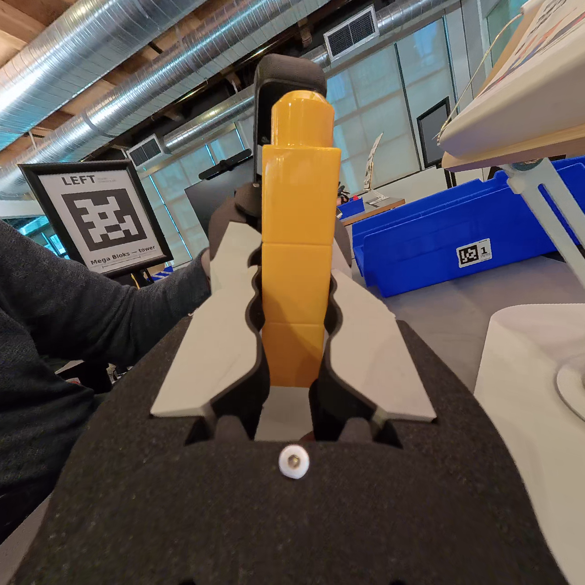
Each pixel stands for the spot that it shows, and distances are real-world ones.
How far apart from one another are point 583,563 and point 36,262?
0.522 meters

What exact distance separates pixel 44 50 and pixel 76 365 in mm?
3377

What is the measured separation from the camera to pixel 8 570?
7.33 inches

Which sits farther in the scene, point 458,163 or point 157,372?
point 458,163

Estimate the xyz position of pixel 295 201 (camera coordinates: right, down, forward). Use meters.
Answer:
(0.001, -0.038, 0.103)

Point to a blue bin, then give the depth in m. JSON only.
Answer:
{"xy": [443, 240], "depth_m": 0.329}

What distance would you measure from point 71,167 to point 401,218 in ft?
2.744

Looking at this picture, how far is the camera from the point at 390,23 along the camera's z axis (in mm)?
3296

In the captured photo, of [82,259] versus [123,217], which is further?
[123,217]

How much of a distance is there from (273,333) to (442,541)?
9.0 centimetres

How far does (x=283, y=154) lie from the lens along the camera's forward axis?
9.8 cm

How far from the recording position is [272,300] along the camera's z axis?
116 mm

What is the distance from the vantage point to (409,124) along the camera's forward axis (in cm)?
427.0

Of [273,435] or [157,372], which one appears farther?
[273,435]

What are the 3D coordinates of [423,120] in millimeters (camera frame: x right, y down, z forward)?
(824, -1080, 1539)

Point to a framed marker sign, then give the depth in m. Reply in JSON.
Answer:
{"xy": [95, 218], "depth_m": 0.679}

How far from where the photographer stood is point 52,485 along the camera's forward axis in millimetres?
270

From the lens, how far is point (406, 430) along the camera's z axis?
0.193ft

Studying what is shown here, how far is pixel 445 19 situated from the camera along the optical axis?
359.6 centimetres
